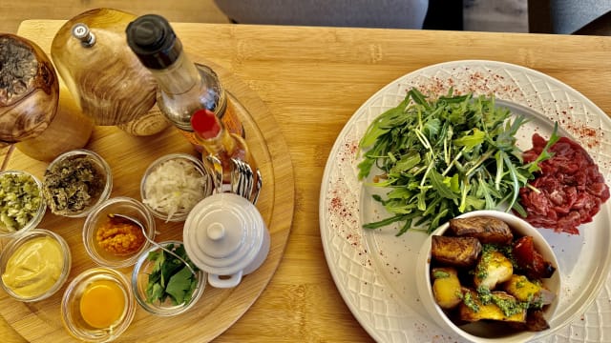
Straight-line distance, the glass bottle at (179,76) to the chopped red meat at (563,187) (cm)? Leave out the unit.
33.8
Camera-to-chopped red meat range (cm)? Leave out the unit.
56.9
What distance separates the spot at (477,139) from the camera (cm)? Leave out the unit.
57.0
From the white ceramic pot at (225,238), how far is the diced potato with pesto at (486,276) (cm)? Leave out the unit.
20.8
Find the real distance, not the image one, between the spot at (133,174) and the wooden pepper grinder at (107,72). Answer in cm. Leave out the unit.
12.9
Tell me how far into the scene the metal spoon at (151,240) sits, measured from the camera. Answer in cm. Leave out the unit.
59.6
